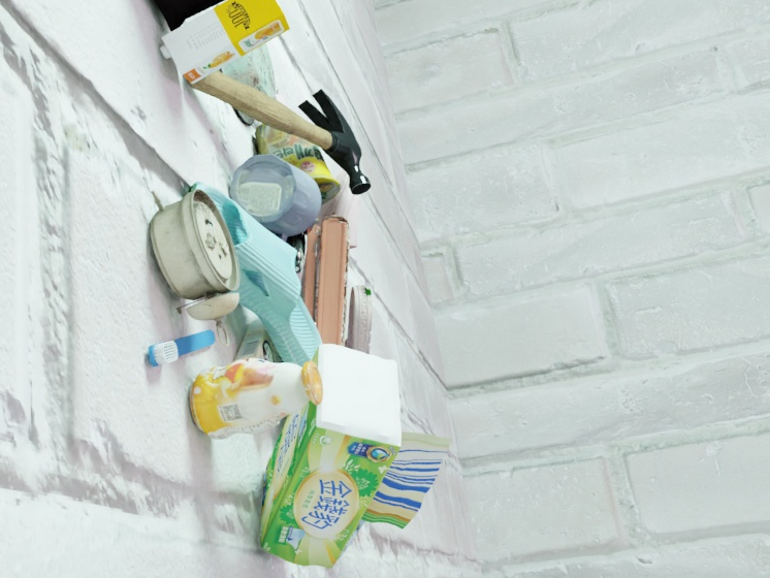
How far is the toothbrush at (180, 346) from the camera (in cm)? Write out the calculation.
Edge pixels: (146, 358), (215, 337)
Real size across the line of sight ~ 6.1 cm
Size in pixels = sqrt((215 - 146)**2 + (358 - 337)**2) = 72 px
Focal length ~ 950 px
Distance from the camera = focal length * real size / size in pixels = 950 * 6.1 / 72 = 80.5 cm
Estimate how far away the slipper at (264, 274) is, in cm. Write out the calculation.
Edge pixels: (212, 186), (288, 362)
Real size across the line of sight ~ 19.5 cm
Size in pixels = sqrt((288 - 212)**2 + (362 - 186)**2) = 192 px
Distance from the camera = focal length * real size / size in pixels = 950 * 19.5 / 192 = 96.5 cm
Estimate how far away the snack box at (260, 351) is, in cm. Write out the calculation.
Edge pixels: (252, 317), (266, 429)
Real size across the line of sight ~ 12.1 cm
Size in pixels = sqrt((266 - 252)**2 + (429 - 317)**2) = 113 px
Distance from the camera = focal length * real size / size in pixels = 950 * 12.1 / 113 = 101.7 cm
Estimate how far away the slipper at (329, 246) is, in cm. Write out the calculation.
Edge pixels: (342, 172), (332, 340)
Real size across the line of sight ~ 22.3 cm
Size in pixels = sqrt((342 - 332)**2 + (340 - 172)**2) = 168 px
Distance from the camera = focal length * real size / size in pixels = 950 * 22.3 / 168 = 126.1 cm
